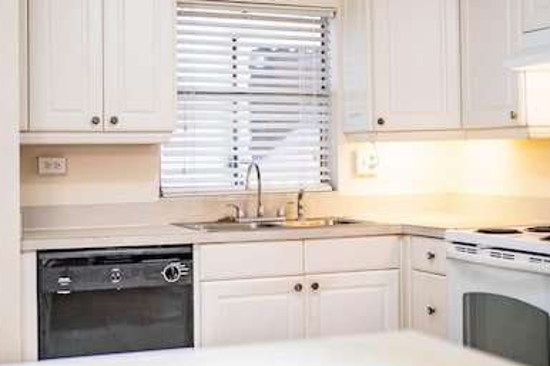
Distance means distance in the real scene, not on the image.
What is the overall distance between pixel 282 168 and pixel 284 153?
0.27ft

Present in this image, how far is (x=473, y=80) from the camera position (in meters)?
3.72

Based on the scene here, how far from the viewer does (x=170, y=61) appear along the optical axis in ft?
11.8

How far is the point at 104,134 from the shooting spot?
3536mm

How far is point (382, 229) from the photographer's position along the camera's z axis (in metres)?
3.62

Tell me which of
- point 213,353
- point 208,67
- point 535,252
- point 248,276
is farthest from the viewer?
point 208,67

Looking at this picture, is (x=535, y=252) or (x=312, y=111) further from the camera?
(x=312, y=111)

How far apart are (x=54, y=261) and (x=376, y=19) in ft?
6.12

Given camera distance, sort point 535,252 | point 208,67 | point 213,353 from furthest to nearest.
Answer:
point 208,67
point 535,252
point 213,353

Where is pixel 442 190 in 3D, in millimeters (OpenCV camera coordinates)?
(916, 39, 4427)

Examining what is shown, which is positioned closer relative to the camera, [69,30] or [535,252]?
[535,252]

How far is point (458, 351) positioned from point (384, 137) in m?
2.87

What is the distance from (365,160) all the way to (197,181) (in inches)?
35.7

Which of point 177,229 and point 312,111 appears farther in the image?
point 312,111

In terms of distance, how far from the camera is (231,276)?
339 centimetres

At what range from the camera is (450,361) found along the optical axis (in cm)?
106

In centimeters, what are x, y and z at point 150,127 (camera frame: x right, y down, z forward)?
(-55, -24, 358)

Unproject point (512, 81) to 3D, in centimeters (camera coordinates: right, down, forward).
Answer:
(102, -44, 347)

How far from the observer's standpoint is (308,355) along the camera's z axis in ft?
3.61

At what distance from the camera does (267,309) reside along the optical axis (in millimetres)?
3448

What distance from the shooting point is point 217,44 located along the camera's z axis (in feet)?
13.2

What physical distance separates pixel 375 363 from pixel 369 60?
118 inches

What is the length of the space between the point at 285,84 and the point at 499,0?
116 centimetres
